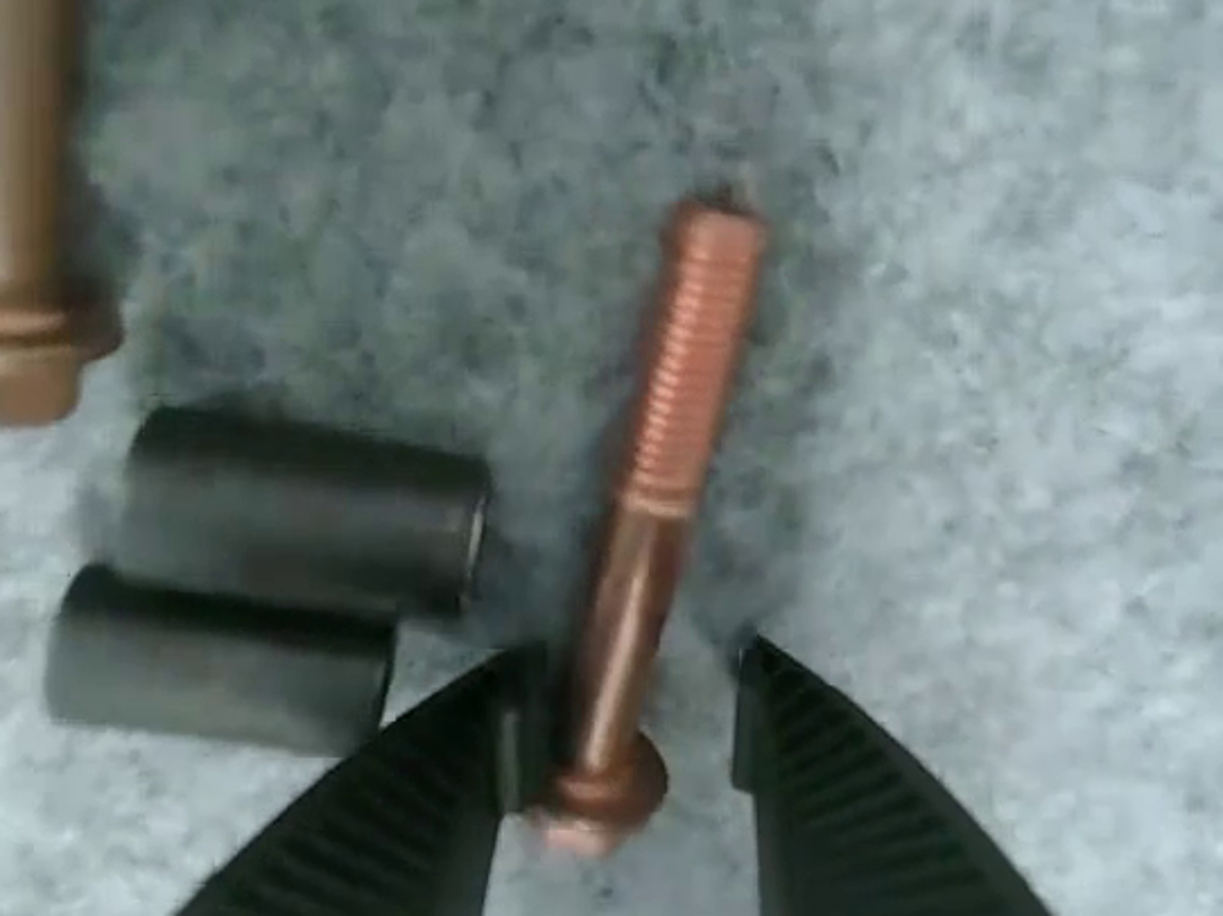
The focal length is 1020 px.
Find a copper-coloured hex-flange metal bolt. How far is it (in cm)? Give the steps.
Position in the image: (609, 788)
Edges: (596, 853), (721, 207)
Span in pixels = sqrt((721 - 596)^2 + (853 - 207)^2) = 658 px
Real span ≈ 7.1 cm
Distance from the camera = focal length * real span / span in pixels = 1020 * 7.1 / 658 = 11.0 cm
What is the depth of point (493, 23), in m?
0.091
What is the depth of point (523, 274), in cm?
10.2
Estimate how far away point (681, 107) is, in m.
0.095
